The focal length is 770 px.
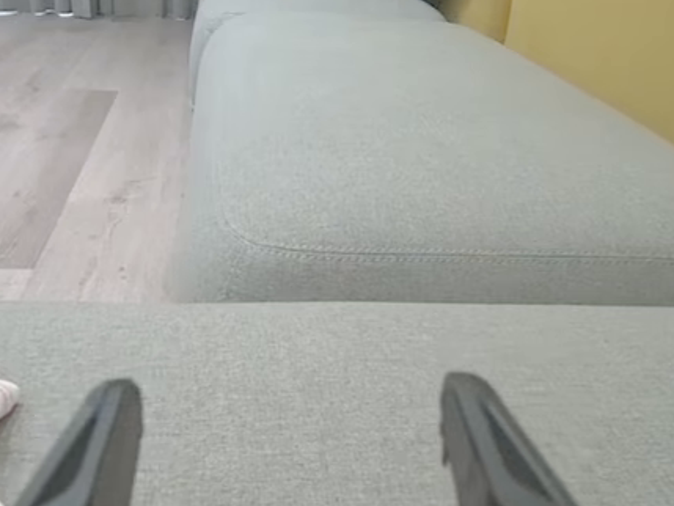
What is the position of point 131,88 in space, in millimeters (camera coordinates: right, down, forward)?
(-638, -505, 2396)

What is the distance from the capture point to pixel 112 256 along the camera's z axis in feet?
4.303

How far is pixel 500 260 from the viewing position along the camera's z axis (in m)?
0.631

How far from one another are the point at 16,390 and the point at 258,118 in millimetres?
570

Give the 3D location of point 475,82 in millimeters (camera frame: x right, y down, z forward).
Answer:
(178, -220, 1044)

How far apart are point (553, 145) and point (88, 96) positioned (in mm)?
1800

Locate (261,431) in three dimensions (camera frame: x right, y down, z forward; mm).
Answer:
(-32, 76, 320)

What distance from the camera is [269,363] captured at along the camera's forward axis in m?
0.376

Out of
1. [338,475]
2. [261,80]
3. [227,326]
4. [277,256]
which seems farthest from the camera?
[261,80]

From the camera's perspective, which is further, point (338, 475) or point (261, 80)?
point (261, 80)

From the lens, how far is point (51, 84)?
2387 mm

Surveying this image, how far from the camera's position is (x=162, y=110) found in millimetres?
2196

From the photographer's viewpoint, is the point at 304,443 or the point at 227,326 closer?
the point at 304,443

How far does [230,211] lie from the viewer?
0.661m

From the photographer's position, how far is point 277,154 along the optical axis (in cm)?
74.4

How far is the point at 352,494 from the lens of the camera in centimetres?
28.7

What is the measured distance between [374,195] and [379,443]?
0.371 metres

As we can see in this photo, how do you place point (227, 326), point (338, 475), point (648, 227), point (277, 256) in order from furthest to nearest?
point (648, 227), point (277, 256), point (227, 326), point (338, 475)

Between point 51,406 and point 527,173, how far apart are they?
51.7 centimetres

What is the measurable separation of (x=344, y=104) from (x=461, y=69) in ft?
1.000

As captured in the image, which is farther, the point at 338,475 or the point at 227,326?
the point at 227,326

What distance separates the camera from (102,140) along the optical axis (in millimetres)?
1903

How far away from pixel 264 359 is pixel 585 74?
41.00 inches
